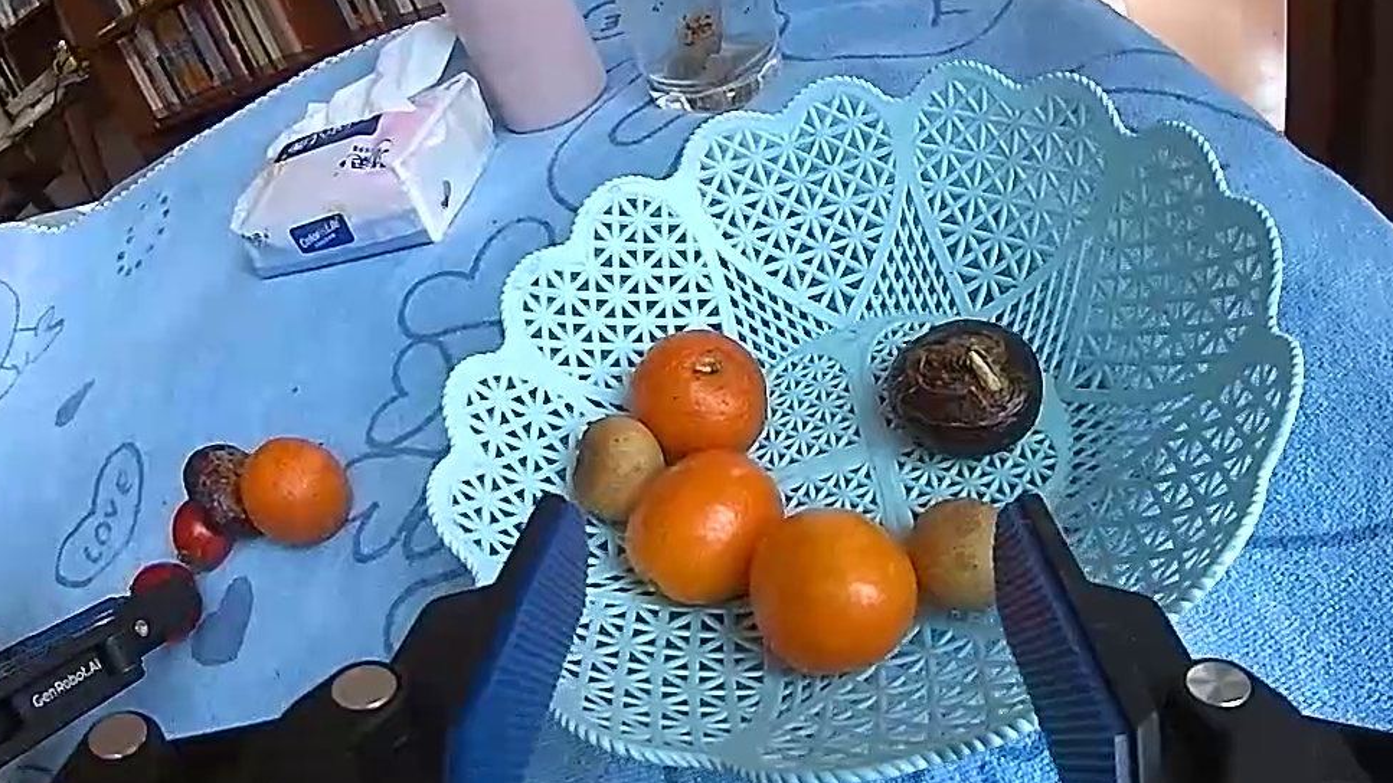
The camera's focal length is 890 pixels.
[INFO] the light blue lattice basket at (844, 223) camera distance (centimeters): 29
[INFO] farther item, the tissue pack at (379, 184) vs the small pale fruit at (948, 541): tissue pack
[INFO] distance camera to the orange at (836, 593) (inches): 7
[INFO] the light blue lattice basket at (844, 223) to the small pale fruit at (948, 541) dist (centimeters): 13
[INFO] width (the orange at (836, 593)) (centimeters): 4
